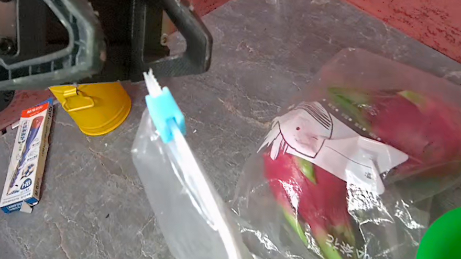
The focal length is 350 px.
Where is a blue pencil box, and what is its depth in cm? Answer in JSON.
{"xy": [28, 159], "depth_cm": 54.4}
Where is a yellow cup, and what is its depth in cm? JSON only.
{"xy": [98, 114], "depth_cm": 54.0}
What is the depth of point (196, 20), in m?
0.154
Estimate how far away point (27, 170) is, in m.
0.530
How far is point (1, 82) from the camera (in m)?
0.156
